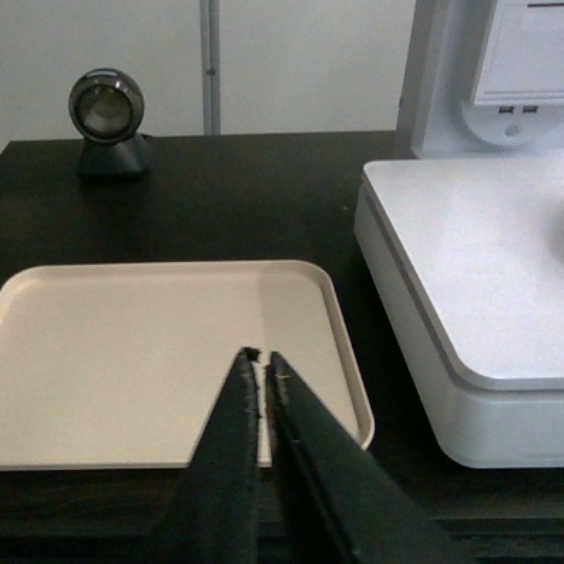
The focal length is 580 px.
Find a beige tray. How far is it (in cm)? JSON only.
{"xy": [98, 363], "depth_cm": 45.7}
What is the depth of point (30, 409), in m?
0.419
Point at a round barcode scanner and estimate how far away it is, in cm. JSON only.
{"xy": [104, 97], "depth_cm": 67.9}
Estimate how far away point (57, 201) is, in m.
0.677
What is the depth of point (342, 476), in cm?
7.1
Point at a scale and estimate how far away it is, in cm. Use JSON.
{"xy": [516, 37], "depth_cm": 52.2}
